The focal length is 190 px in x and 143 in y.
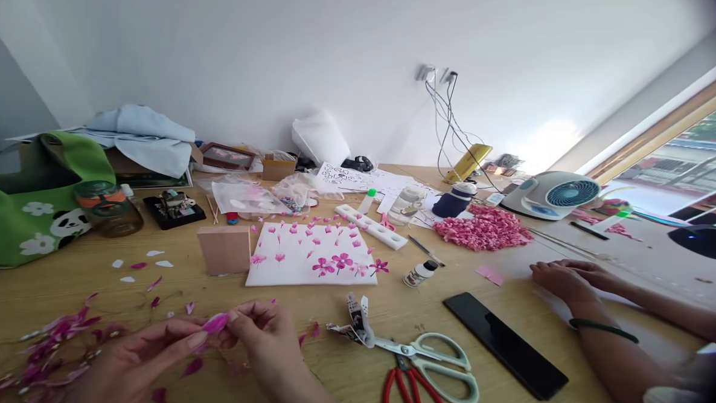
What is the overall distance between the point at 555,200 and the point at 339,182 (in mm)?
962

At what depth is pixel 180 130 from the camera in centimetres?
51.2

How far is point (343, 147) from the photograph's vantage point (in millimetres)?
1065

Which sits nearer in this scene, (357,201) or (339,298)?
(339,298)

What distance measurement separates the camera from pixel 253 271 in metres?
0.35

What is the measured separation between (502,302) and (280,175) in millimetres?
807

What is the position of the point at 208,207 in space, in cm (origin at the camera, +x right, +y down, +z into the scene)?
(-46.0, 2.5, 50.7)

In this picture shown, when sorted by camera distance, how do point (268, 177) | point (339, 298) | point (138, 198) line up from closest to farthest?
1. point (339, 298)
2. point (138, 198)
3. point (268, 177)

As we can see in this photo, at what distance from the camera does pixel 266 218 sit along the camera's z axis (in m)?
0.51

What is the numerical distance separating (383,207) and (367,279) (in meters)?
0.41

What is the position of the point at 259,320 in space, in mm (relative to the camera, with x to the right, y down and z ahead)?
(-125, 201, 228)

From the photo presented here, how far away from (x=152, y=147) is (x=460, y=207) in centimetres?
103.7

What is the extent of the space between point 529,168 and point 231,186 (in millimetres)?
2378

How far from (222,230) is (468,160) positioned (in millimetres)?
1331

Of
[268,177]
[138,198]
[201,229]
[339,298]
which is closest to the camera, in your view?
[201,229]

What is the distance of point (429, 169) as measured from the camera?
158.0 cm

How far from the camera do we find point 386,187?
98.9 cm

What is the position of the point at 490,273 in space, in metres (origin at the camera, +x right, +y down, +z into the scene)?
(0.335, 0.247, 0.584)

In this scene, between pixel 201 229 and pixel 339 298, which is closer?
pixel 201 229

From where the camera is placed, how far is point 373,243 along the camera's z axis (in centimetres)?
54.6

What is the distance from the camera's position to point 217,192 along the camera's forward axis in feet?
1.59

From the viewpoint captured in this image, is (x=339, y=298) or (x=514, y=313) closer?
(x=339, y=298)

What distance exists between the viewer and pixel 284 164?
2.432 ft
